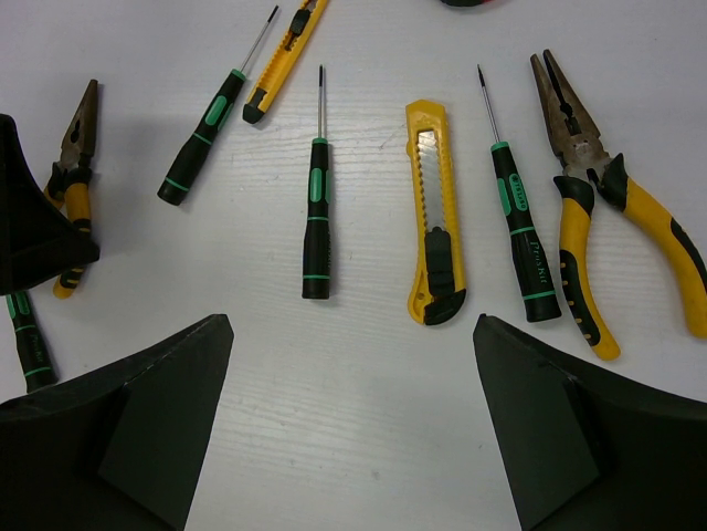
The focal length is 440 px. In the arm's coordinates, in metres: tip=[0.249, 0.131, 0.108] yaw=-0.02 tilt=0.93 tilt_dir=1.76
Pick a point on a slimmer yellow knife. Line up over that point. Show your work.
Slimmer yellow knife: at (438, 293)
Going straight down, the gripper lands at: (403, 307)
Gap right in the picture ≈ 0.020 m
Gap up in the picture ≈ 0.007 m
Picture right, in the arm's axes = (cos(yaw), sin(yaw)) = (cos(-0.02), sin(-0.02)) = (1.000, -0.020)
Picture up, in the arm's axes = (-sin(yaw), cos(yaw)) = (0.020, 1.000)
Move = gap right · picture right + gap up · picture up = 0.020 · (1.000, -0.020) + 0.007 · (0.020, 1.000) = (0.020, 0.007) m
New position = tip + move = (0.249, 0.131) + (0.020, 0.007) = (0.269, 0.138) m
Length of the move = √(0.020² + 0.007²) = 0.021 m
Lined up before moving (within 0.02 m)? 0.021 ≥ 0.02, so no
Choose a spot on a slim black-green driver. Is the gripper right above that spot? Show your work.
Slim black-green driver: at (317, 238)
Going straight down, the gripper lands at: (403, 307)
Gap right in the picture ≈ -0.048 m
Gap up in the picture ≈ 0.040 m
Picture right, in the arm's axes = (cos(yaw), sin(yaw)) = (cos(-0.02), sin(-0.02)) = (1.000, -0.020)
Picture up, in the arm's axes = (-sin(yaw), cos(yaw)) = (0.020, 1.000)
Move = gap right · picture right + gap up · picture up = -0.048 · (1.000, -0.020) + 0.040 · (0.020, 1.000) = (-0.047, 0.041) m
New position = tip + move = (0.249, 0.131) + (-0.047, 0.041) = (0.202, 0.172) m
Length of the move = √((-0.047)² + 0.041²) = 0.062 m
Lined up (within 0.02 m)? 0.062 ≥ 0.02, so no
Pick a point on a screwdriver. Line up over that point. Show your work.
Screwdriver: at (534, 276)
Going straight down, the gripper lands at: (403, 307)
Gap right in the picture ≈ 0.069 m
Gap up in the picture ≈ 0.016 m
Picture right, in the arm's axes = (cos(yaw), sin(yaw)) = (cos(-0.02), sin(-0.02)) = (1.000, -0.020)
Picture up, in the arm's axes = (-sin(yaw), cos(yaw)) = (0.020, 1.000)
Move = gap right · picture right + gap up · picture up = 0.069 · (1.000, -0.020) + 0.016 · (0.020, 1.000) = (0.069, 0.015) m
New position = tip + move = (0.249, 0.131) + (0.069, 0.015) = (0.318, 0.146) m
Length of the move = √(0.069² + 0.015²) = 0.071 m
Lined up before moving (within 0.02 m)? 0.071 ≥ 0.02, so no
